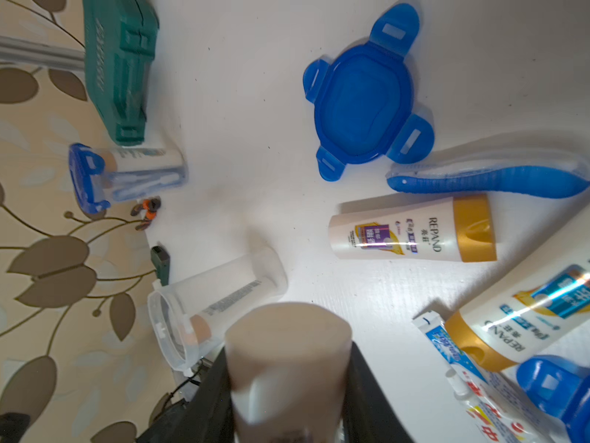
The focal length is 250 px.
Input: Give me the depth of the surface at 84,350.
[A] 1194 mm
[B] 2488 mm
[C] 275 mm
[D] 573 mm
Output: D
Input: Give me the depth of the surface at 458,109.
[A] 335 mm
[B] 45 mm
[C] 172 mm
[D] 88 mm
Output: C
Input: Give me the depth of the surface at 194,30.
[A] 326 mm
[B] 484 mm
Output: A
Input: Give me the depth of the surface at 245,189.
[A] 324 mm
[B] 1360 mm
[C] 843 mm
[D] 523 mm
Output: A
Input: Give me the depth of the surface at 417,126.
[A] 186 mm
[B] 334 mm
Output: A
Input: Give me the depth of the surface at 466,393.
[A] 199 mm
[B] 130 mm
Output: A
